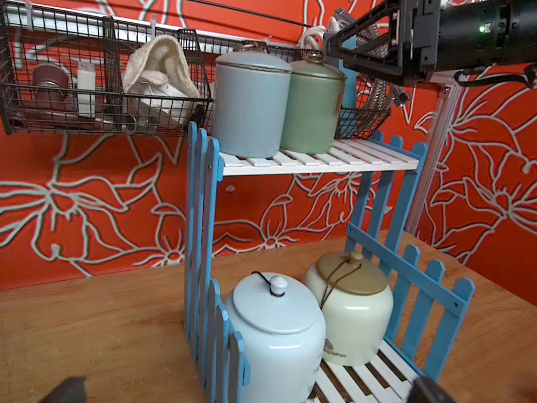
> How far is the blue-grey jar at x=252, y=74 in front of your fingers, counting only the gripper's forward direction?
Around 256 millimeters.
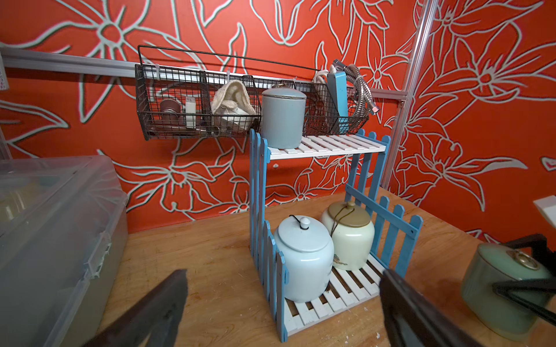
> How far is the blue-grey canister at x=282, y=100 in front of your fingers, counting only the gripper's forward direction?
Around 261 millimeters.
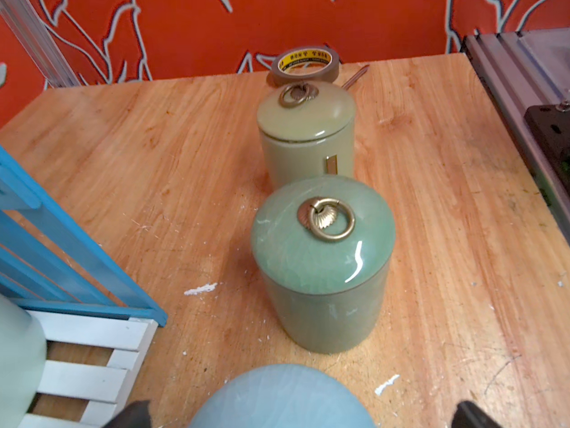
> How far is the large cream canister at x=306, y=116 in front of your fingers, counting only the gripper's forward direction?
Around 177 millimeters.
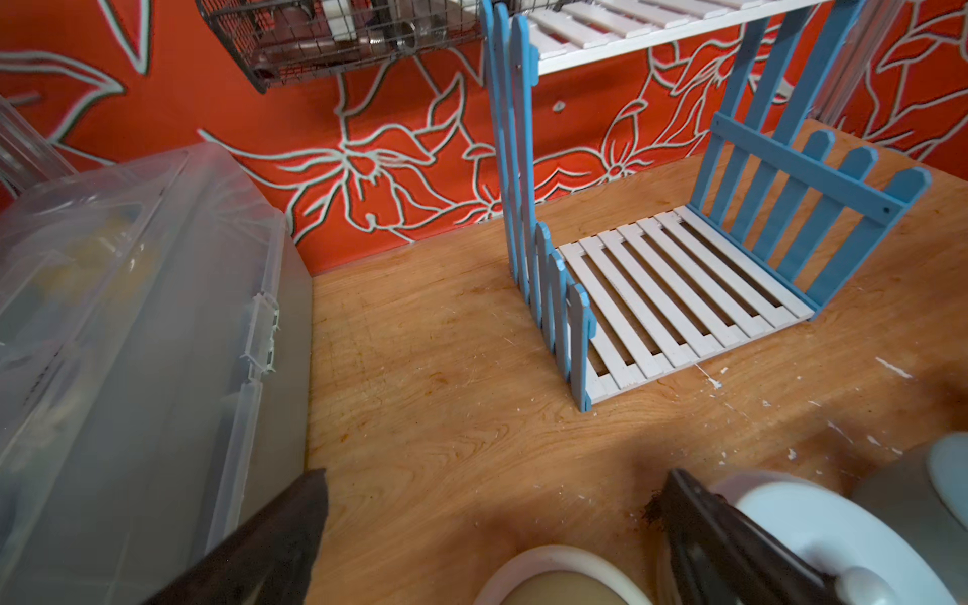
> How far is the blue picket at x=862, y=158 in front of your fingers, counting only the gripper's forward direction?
Around 255 millimeters.
